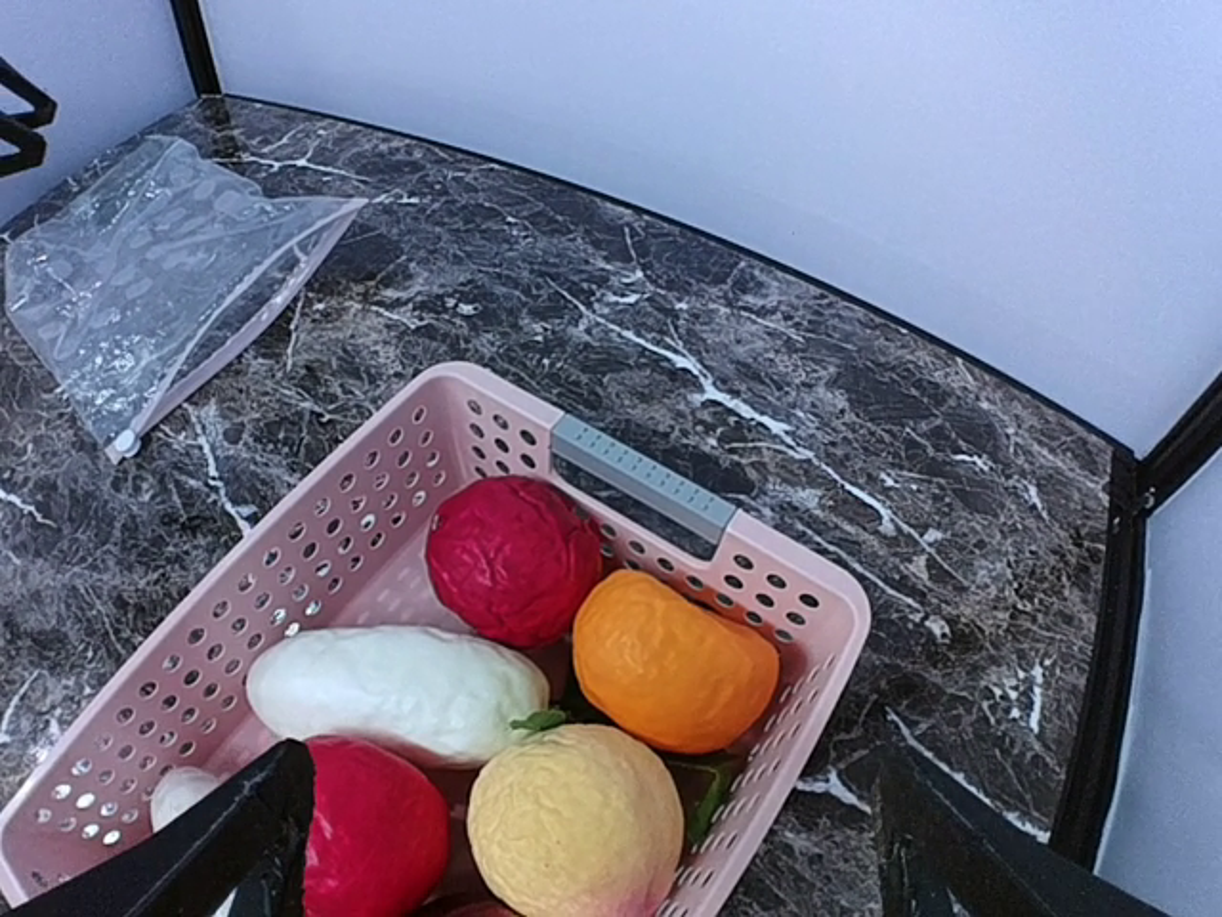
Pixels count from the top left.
- From where this photo was taken, how far away is the basket?
- 0.271 m
- need width of the red ball at <516, 558>
- 0.069 m
- Distance between the red ball at <516, 558> and the basket at <337, 553> please
- 0.089 m
